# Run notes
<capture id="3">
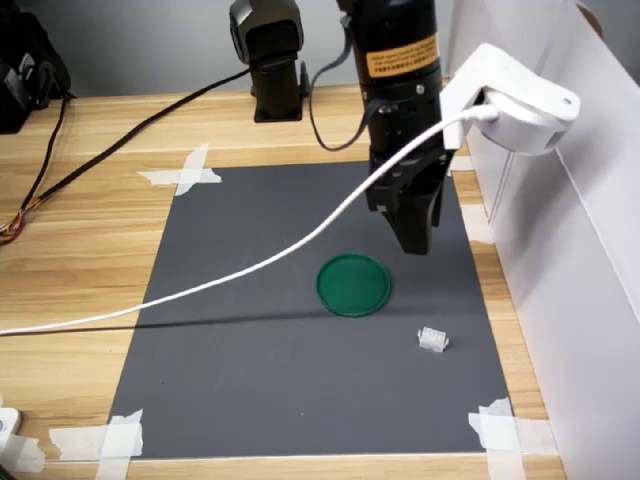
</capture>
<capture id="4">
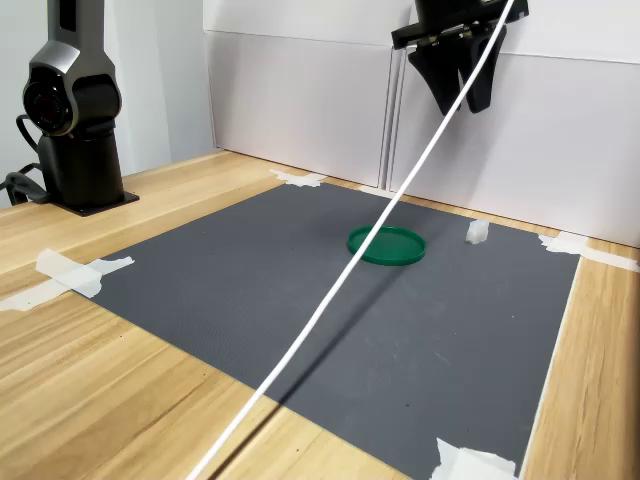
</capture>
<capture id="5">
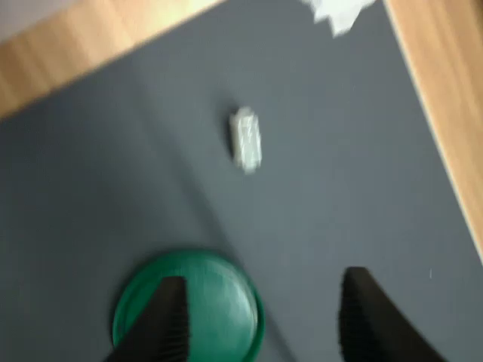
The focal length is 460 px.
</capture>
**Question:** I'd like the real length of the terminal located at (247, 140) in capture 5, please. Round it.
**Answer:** 4 centimetres.

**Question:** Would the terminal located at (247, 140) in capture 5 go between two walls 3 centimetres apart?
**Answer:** Yes.

